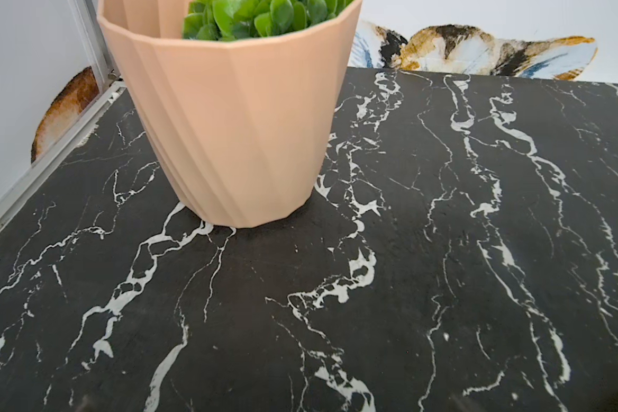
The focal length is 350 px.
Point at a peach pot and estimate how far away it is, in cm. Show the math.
Position in the image: (233, 114)
Opposite edges: (114, 59), (332, 113)
Size in the image = √((332 - 114)² + (113 - 59)²) = 225 px
Real size ≈ 10.9 cm
Distance = focal length × real size / size in the image = 350 × 10.9 / 225 = 17.0 cm
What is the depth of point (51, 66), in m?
0.36
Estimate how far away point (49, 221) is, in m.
0.24
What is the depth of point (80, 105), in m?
0.40
